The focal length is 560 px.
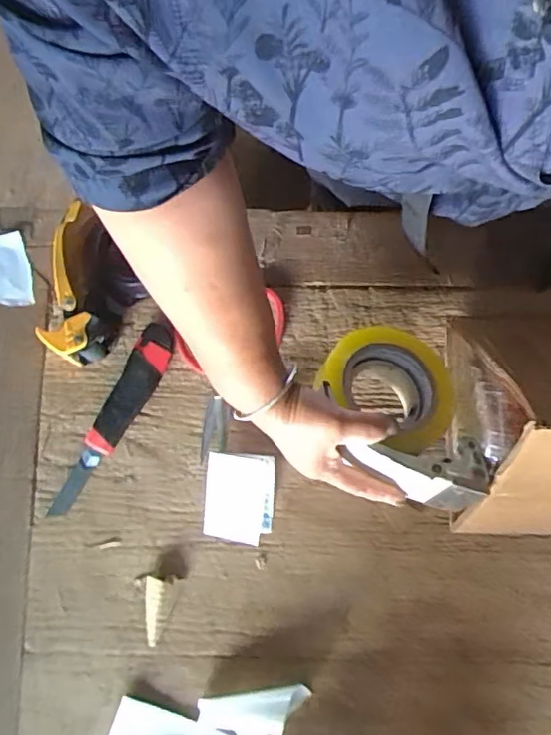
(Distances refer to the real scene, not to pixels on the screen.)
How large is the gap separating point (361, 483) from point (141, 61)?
13.73 inches

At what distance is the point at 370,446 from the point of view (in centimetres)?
45.1

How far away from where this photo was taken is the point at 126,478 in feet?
1.80

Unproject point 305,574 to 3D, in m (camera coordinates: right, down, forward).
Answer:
(0.029, 0.199, 0.539)

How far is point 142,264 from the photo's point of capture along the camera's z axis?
0.39 meters

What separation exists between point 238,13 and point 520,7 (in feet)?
0.32

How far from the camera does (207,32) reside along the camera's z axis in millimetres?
212

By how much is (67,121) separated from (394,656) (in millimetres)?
516

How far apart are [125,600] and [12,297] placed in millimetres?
323

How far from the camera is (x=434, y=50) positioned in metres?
0.19

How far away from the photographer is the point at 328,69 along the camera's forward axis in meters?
0.21

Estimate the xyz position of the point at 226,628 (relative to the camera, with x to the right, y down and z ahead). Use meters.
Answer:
(-0.047, 0.246, 0.529)

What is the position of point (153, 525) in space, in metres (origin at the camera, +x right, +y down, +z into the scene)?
(-0.118, 0.153, 0.541)

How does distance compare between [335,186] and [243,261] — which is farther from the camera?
[335,186]

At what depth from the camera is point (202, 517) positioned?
21.76 inches

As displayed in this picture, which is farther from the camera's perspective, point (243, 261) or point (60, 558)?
point (60, 558)

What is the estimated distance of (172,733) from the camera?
1.647ft

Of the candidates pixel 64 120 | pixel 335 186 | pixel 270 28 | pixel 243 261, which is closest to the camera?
pixel 270 28

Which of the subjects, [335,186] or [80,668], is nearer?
[80,668]

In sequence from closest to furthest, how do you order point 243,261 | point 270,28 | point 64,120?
point 270,28
point 64,120
point 243,261

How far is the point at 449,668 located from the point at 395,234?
1.440 ft

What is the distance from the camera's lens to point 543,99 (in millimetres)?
201

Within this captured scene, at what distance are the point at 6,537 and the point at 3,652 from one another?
0.325 ft
